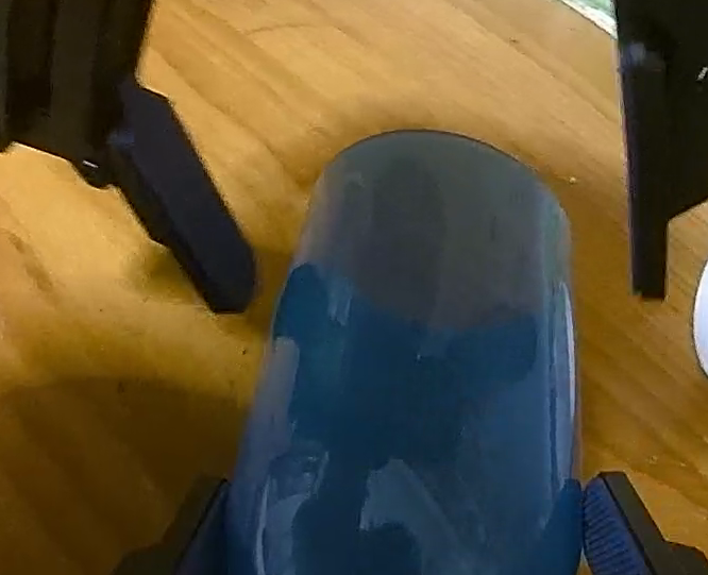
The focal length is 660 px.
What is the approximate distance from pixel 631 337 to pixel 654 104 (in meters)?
0.146

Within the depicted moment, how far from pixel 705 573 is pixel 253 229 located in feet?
0.509

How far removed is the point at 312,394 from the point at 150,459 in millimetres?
60

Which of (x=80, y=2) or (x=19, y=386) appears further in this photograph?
(x=19, y=386)

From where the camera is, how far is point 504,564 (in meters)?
0.086

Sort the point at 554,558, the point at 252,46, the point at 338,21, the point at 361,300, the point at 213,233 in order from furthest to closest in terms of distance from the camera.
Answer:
1. the point at 338,21
2. the point at 252,46
3. the point at 213,233
4. the point at 361,300
5. the point at 554,558

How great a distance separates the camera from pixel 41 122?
11.9cm

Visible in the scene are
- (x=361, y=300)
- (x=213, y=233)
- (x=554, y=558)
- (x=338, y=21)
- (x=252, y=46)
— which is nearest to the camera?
(x=554, y=558)

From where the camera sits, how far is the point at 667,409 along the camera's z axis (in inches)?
7.70

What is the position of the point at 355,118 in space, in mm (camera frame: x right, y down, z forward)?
(0, -65, 248)

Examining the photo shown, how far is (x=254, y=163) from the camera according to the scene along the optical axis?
21.6 cm

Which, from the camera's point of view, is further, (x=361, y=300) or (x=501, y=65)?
(x=501, y=65)

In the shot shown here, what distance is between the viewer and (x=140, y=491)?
5.36 inches

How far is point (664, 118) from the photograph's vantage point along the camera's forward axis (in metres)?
0.086

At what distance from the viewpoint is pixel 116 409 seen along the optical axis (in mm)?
147

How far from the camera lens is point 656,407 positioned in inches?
7.66

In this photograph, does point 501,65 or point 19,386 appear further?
point 501,65

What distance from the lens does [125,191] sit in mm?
130

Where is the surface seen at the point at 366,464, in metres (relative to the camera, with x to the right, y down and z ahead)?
(0.002, 0.025, 0.091)

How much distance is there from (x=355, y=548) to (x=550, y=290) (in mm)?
66

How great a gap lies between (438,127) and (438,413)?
0.185 meters

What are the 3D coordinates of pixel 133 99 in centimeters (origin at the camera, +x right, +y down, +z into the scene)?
(-4.3, -3.6, 11.7)

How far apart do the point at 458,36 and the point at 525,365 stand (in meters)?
0.262
